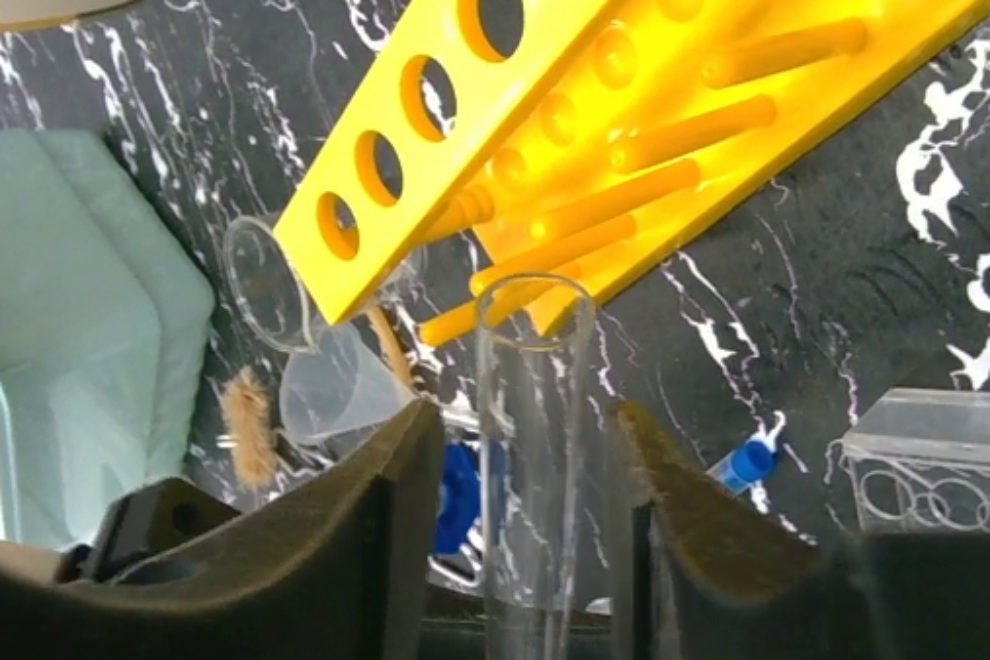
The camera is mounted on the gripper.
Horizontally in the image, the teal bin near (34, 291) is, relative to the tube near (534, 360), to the left.
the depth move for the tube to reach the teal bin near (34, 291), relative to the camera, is farther
